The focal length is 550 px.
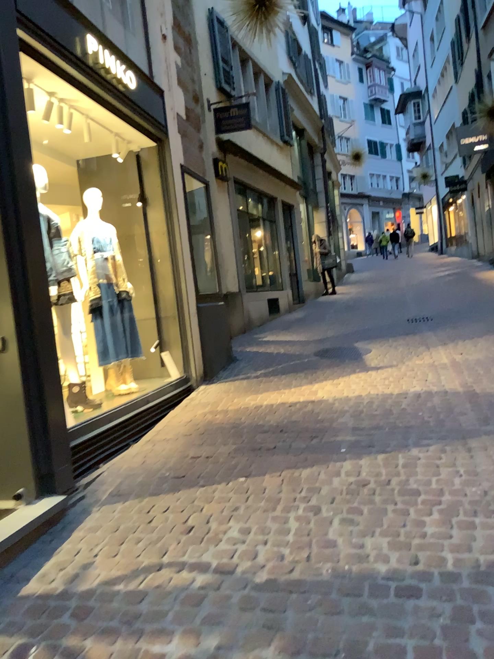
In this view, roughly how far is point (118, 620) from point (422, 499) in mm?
1528

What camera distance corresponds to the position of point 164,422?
4449mm

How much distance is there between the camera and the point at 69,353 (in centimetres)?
374

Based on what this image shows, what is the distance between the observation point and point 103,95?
452cm

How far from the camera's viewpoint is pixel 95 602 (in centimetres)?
216

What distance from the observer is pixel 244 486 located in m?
3.12

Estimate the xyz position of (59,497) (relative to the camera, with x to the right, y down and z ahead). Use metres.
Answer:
(-1.06, 0.99, 3.10)

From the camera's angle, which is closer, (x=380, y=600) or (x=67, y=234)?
(x=380, y=600)

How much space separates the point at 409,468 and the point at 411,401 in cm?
132

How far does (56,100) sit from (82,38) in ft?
1.59

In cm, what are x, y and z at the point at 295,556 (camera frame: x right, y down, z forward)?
(21, 100, 234)

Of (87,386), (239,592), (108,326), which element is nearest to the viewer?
(239,592)

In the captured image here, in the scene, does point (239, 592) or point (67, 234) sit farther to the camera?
point (67, 234)

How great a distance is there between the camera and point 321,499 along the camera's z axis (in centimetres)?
286

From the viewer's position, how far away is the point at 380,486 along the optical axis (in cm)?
291

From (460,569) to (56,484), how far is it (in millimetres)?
2199

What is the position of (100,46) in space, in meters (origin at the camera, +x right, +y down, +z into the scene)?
(-1.16, -2.21, 4.37)

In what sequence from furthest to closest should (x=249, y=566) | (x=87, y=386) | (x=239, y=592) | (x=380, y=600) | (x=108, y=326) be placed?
(x=108, y=326) > (x=87, y=386) > (x=249, y=566) > (x=239, y=592) > (x=380, y=600)

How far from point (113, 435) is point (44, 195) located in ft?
5.95

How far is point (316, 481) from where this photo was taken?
308 cm

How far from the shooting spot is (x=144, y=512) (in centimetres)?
293

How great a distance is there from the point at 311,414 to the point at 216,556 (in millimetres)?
2018
